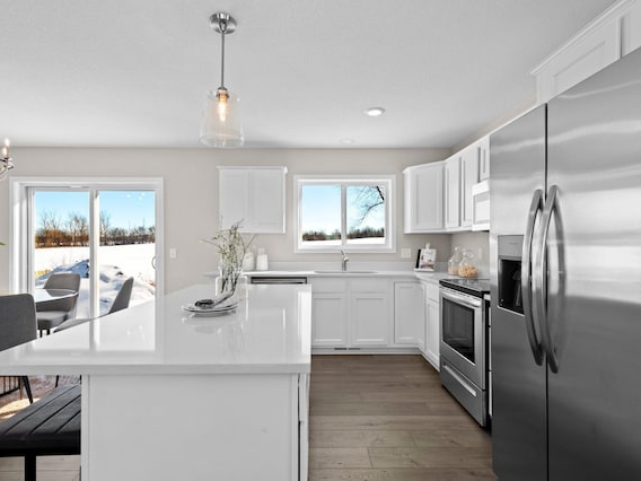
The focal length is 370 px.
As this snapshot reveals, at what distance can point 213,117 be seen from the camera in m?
1.78

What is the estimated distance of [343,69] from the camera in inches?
99.0

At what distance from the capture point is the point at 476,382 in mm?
2539

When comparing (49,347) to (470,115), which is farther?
(470,115)

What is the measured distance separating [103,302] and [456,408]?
419 centimetres

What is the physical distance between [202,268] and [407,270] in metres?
2.53

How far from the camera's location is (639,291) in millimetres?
1029

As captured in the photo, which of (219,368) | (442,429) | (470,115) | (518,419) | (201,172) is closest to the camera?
(219,368)

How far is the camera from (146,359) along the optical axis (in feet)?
3.37

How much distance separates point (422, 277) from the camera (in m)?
3.88

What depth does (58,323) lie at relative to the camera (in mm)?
3388

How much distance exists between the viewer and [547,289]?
4.43 feet

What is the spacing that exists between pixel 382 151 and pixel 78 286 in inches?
147

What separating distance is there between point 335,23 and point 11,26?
5.76 ft

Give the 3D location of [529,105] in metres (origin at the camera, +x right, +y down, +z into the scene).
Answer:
(1.69, -1.09, 3.03)

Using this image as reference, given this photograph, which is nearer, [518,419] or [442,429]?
[518,419]

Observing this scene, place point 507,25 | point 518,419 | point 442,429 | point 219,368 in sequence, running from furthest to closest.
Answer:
1. point 442,429
2. point 507,25
3. point 518,419
4. point 219,368

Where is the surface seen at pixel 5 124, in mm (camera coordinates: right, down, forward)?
(-3110, -1140, 3615)

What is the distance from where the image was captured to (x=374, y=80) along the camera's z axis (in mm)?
2692

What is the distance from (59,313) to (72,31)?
259 cm

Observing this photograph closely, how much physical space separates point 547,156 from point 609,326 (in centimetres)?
64

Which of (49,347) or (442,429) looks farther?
(442,429)

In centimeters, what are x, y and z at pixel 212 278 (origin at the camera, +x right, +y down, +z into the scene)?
(-120, 42, 413)
